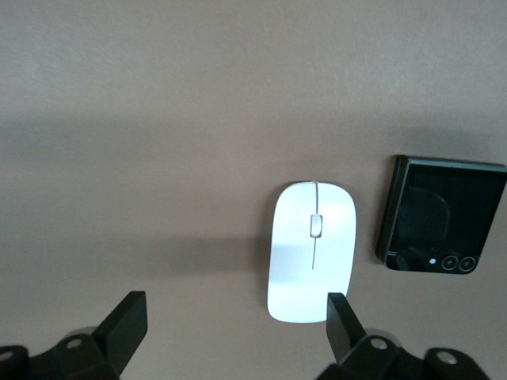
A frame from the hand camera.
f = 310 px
- Would a gripper moving from the white mouse to the black square phone need to go leftward in the frame?
A) yes
B) no
- B) no
- If a vertical line swept across the image from right to left, which would it hit last: the white mouse or the black square phone?
A) the white mouse
B) the black square phone
- A) the white mouse
